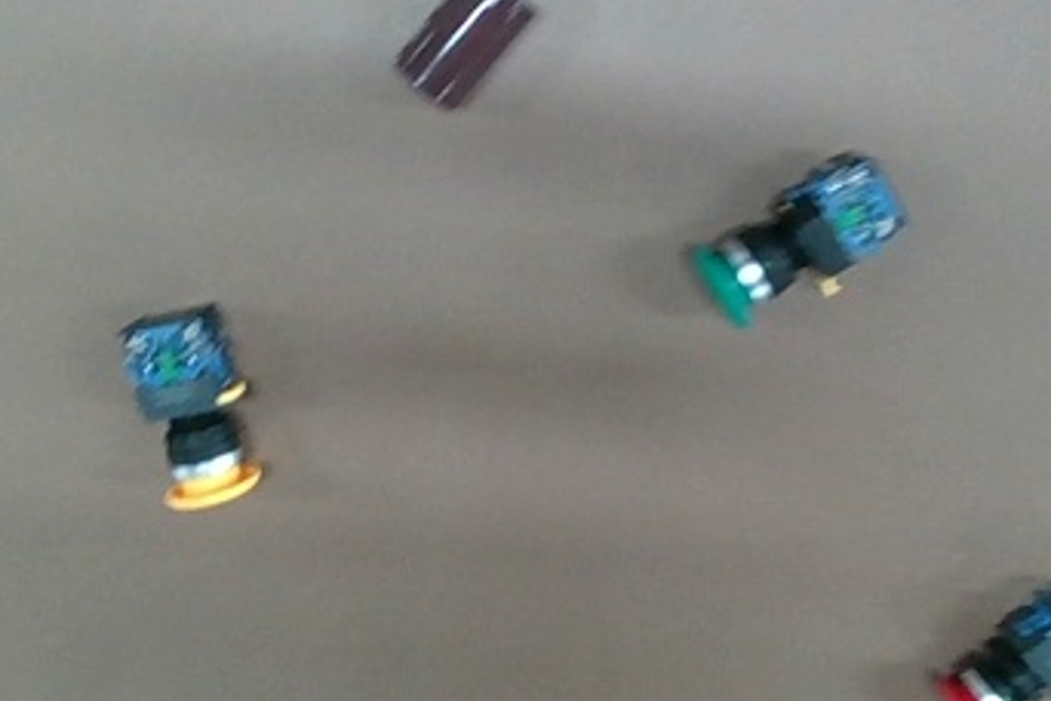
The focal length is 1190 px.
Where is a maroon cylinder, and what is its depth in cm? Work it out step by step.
Location: (462, 41)
Opposite edges: (437, 7), (499, 57)
Apparent span = √((499 − 437)² + (57 − 7)²) = 80 px
Real span ≈ 2.9 cm
Distance = focal length × real span ÷ apparent span = 1190 × 2.9 ÷ 80 = 43.1 cm
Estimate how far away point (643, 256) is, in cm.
48.9
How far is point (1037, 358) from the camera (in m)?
0.500
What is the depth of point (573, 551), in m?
0.523
